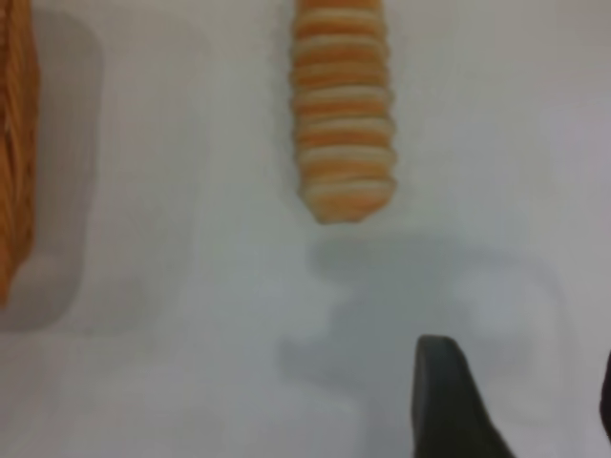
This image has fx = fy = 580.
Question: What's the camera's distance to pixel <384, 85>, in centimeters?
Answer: 35

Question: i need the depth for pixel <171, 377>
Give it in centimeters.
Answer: 37

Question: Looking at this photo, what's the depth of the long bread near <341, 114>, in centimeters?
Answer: 34

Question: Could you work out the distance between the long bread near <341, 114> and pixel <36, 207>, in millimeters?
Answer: 201

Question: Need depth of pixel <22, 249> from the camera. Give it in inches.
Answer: 13

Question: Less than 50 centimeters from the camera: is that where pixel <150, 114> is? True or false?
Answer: true

